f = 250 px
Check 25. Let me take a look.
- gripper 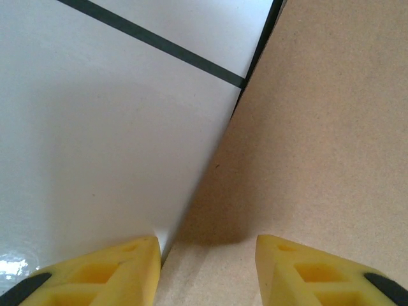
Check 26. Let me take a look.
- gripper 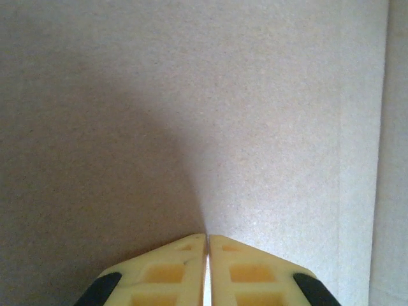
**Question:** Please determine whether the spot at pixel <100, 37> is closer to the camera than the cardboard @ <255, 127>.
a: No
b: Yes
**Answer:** b

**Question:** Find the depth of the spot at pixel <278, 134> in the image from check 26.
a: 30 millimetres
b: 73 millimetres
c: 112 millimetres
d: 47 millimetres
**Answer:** c

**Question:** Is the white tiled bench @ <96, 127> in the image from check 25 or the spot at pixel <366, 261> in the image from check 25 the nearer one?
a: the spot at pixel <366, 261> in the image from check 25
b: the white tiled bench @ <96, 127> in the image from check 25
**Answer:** b

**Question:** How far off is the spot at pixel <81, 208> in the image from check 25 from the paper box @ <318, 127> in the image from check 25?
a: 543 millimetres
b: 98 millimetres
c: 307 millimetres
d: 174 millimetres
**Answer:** b

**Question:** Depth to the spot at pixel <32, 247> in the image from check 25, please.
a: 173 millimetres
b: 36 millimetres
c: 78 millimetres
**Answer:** c

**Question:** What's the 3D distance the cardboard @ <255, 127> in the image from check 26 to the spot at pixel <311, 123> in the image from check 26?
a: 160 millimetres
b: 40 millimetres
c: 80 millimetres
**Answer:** b

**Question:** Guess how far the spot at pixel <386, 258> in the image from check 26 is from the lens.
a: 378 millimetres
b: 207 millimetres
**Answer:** b

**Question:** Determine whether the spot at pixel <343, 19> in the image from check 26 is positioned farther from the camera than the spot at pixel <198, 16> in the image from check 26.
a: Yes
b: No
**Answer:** a

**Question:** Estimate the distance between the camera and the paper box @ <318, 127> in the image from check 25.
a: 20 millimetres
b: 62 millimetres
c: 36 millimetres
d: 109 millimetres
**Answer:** d

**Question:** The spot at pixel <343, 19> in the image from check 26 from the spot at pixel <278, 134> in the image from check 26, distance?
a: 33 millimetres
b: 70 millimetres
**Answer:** b

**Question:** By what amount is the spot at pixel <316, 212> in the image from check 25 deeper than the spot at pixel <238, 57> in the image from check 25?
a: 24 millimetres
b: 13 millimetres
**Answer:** a

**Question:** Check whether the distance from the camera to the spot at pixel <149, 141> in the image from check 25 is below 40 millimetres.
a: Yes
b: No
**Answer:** b

